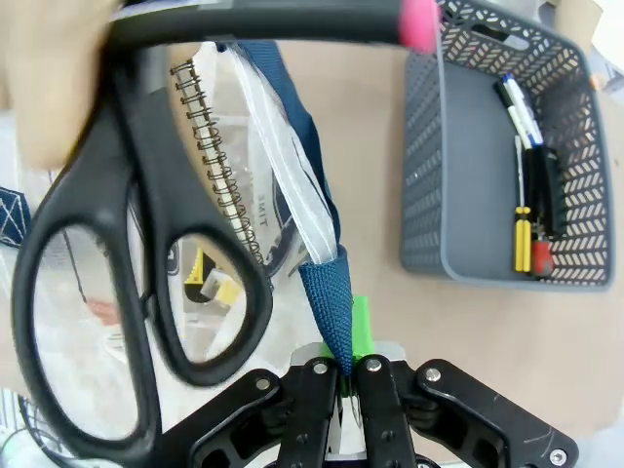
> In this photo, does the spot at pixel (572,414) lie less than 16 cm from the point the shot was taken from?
no
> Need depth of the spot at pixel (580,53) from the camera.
28.7 cm
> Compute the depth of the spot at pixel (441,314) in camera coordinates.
36.7 cm
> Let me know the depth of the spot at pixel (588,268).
29.5 cm
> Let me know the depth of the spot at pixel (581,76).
29.4 cm
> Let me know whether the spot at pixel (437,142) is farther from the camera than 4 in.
yes
